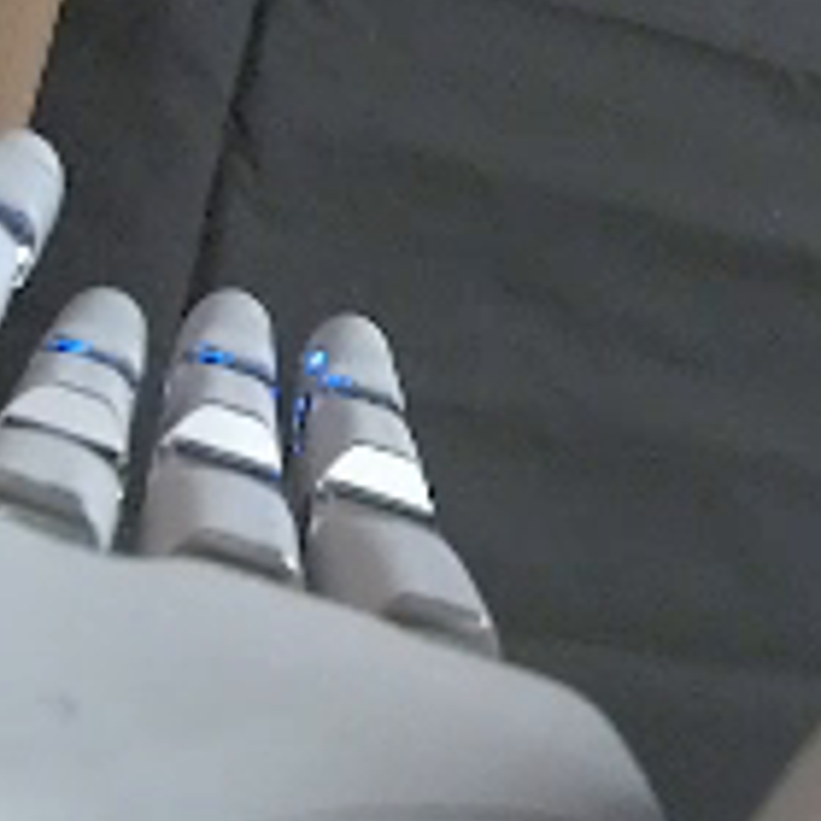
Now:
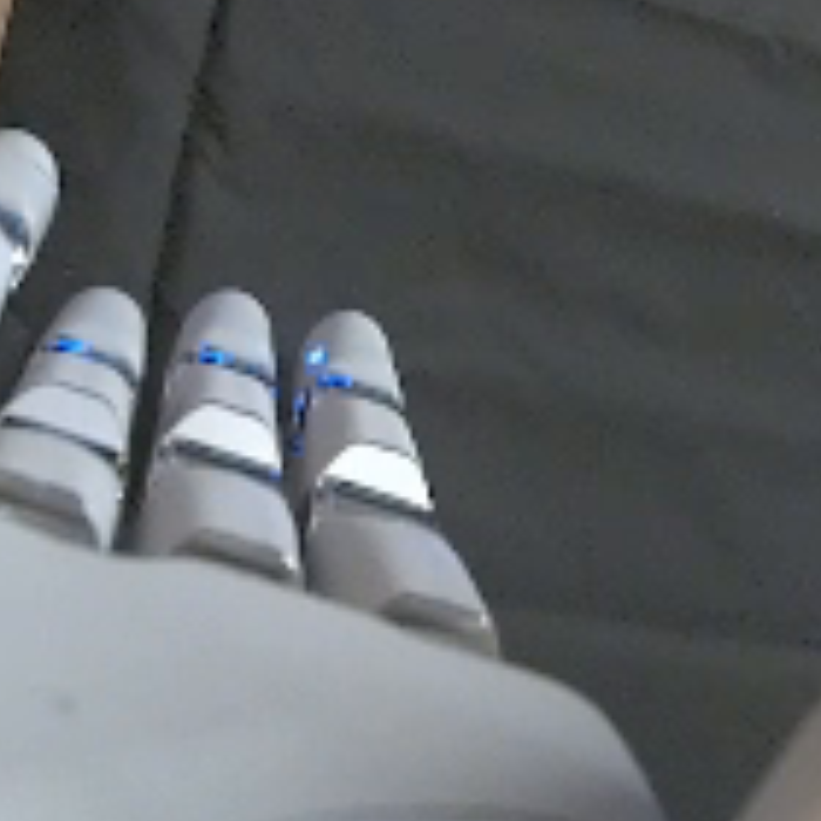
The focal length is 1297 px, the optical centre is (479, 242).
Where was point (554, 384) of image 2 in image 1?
[581, 410]
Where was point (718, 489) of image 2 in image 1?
[745, 517]
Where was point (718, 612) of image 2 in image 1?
[746, 642]
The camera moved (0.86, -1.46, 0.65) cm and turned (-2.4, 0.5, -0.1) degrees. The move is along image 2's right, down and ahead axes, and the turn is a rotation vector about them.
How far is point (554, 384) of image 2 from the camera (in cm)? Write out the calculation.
Match in image 1: (581, 410)
Lens distortion: small, but non-square pixels can throw off triangulation
Depth by eye ≈ 65.3 cm
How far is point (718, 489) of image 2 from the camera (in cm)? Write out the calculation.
Match in image 1: (745, 517)
Lens distortion: small, but non-square pixels can throw off triangulation
Depth by eye ≈ 68.1 cm
